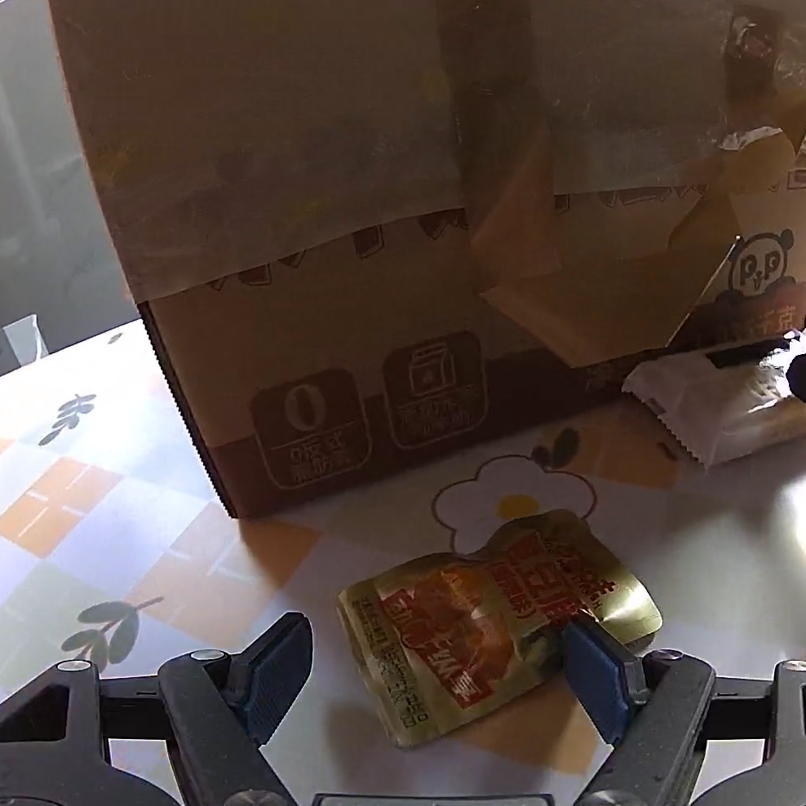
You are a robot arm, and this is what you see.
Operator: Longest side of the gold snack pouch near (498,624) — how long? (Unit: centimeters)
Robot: 7.6 centimeters
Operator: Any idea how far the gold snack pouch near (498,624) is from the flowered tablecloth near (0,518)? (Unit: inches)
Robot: 9.6 inches
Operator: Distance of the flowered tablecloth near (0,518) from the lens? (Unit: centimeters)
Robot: 24.1 centimeters
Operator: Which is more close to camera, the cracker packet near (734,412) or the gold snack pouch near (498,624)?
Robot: the gold snack pouch
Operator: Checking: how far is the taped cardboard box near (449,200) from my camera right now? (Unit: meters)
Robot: 0.167 meters
